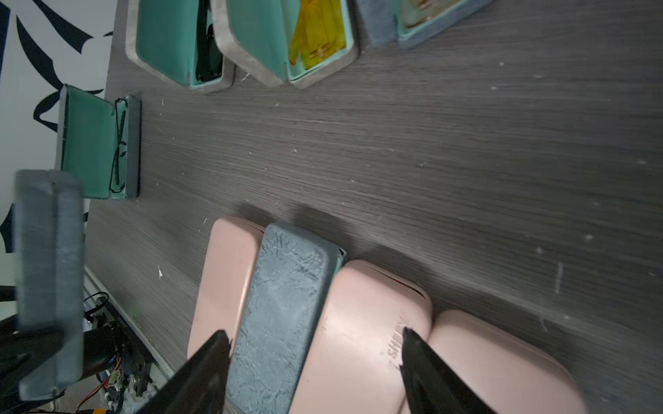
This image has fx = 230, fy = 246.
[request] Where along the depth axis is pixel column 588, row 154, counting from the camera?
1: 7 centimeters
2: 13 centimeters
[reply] 2
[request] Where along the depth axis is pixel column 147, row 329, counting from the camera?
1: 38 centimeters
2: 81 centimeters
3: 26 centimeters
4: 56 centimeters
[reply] 1
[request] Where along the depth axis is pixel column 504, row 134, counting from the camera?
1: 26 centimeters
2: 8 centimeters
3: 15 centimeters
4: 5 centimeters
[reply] 3
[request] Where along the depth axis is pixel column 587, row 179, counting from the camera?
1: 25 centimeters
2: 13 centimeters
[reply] 2
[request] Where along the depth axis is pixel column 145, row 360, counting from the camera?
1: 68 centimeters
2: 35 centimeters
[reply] 2
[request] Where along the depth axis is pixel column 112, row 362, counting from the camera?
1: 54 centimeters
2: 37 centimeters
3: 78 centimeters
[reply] 2
